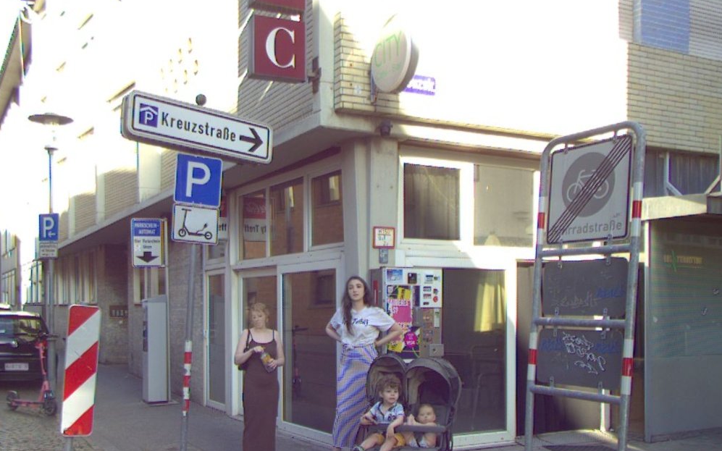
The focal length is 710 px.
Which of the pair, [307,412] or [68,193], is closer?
[307,412]

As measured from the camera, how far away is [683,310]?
356 inches

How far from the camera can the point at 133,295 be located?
15.2m

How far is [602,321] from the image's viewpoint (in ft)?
29.1

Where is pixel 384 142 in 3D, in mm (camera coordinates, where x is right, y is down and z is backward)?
(207, -767, -7211)

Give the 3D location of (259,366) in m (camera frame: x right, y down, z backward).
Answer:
(-0.92, 1.22, -6.33)

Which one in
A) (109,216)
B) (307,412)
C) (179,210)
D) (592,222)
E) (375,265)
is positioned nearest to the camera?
(592,222)

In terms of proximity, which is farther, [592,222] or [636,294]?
[636,294]

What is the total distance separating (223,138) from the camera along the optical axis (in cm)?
633

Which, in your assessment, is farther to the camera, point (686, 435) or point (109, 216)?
point (109, 216)

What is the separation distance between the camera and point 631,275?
8740mm

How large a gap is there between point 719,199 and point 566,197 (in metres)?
4.30

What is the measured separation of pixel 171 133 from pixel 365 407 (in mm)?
2719

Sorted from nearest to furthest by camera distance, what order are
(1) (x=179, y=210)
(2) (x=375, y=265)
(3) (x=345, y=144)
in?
(1) (x=179, y=210) → (2) (x=375, y=265) → (3) (x=345, y=144)

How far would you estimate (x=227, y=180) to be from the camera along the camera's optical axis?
986 centimetres

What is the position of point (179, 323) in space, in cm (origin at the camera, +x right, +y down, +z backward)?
(-302, 154, -1147)

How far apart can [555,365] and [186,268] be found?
7659 mm

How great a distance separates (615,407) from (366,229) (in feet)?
13.0

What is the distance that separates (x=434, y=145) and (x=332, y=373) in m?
2.72

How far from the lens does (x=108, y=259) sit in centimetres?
1810

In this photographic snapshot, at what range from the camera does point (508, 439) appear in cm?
788

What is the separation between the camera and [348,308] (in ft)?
21.4

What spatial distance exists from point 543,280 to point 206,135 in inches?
123
